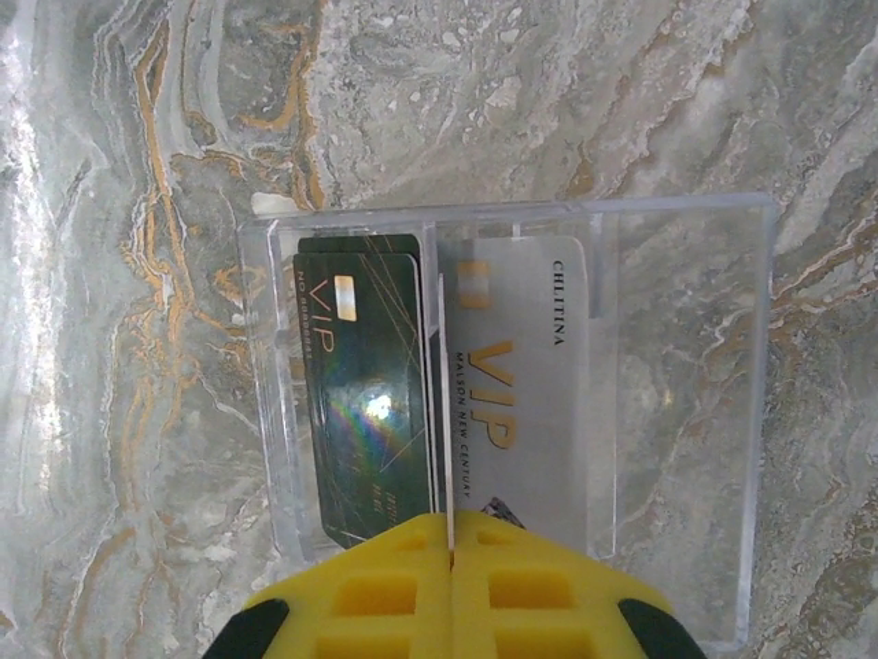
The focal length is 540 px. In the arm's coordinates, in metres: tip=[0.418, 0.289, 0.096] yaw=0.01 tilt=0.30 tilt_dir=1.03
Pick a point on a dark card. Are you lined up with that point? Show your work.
Dark card: at (364, 398)
Where the gripper would land: (425, 463)
Gap right in the image ~ -0.013 m
Gap up in the image ~ 0.012 m
Image right, in the arm's axes = (cos(yaw), sin(yaw)) = (cos(0.01), sin(0.01)) = (1.000, 0.010)
Image up, in the arm's axes = (-sin(yaw), cos(yaw)) = (-0.010, 1.000)
Move = gap right * image right + gap up * image up = -0.013 * (1.000, 0.010) + 0.012 * (-0.010, 1.000) = (-0.013, 0.012) m
Goal = tip + move = (0.418, 0.289) + (-0.013, 0.012) = (0.405, 0.301) m
Length of the move = sqrt((-0.013)**2 + 0.012**2) = 0.018 m
Lined up (within 0.02 m)? 0.018 < 0.02, so yes
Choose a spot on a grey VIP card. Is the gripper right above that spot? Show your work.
Grey VIP card: at (527, 386)
Where the gripper would land: (425, 463)
Gap right in the image ~ 0.023 m
Gap up in the image ~ 0.017 m
Image right, in the arm's axes = (cos(yaw), sin(yaw)) = (cos(0.01), sin(0.01)) = (1.000, 0.010)
Image up, in the arm's axes = (-sin(yaw), cos(yaw)) = (-0.010, 1.000)
Move = gap right * image right + gap up * image up = 0.023 * (1.000, 0.010) + 0.017 * (-0.010, 1.000) = (0.023, 0.017) m
Goal = tip + move = (0.418, 0.289) + (0.023, 0.017) = (0.441, 0.306) m
Length of the move = sqrt(0.023**2 + 0.017**2) = 0.029 m
Lined up (within 0.02 m)? 0.029 >= 0.02, so no
